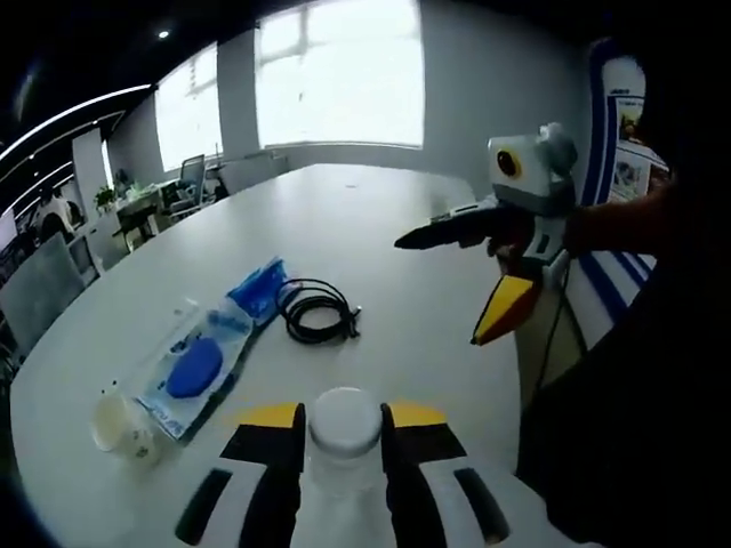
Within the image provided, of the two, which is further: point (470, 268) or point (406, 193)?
point (406, 193)

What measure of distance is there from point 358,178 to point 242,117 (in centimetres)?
215.7

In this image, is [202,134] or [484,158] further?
[202,134]

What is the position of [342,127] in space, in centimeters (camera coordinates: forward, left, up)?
(190.4, 11.2, 151.8)

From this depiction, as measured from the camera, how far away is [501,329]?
0.124 metres

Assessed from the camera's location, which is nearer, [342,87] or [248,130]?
[342,87]

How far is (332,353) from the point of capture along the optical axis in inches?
13.47

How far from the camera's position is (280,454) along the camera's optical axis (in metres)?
0.063

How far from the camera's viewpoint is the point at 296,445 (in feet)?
0.239

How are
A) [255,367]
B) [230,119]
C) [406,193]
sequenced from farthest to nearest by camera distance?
[230,119] > [406,193] > [255,367]

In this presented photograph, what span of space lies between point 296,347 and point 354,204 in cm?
62.4

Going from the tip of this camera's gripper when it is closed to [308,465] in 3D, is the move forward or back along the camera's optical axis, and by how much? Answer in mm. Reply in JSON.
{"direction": "forward", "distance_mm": 92}

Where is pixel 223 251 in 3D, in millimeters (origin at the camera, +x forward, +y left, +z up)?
(602, 363, 106)

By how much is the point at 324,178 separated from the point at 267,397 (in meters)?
1.177

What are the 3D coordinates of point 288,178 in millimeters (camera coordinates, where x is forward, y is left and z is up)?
(1273, 381, 645)

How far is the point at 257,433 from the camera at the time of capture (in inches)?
2.92

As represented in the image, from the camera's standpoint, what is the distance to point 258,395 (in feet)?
0.939

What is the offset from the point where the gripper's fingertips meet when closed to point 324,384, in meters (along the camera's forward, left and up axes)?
(0.178, 0.036, -0.074)

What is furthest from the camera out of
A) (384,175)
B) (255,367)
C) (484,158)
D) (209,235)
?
(484,158)

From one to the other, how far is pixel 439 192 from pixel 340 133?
4.696 feet

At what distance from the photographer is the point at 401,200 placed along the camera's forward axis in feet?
2.908

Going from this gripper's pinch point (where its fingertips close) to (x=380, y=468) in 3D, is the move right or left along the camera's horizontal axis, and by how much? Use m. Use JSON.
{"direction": "right", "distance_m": 0.032}

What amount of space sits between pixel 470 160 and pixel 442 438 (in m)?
2.115

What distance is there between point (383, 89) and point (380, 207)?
160.5 cm

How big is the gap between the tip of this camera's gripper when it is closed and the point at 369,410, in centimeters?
3.1

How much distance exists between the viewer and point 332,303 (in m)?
0.419

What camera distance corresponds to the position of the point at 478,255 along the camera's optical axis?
0.555 meters
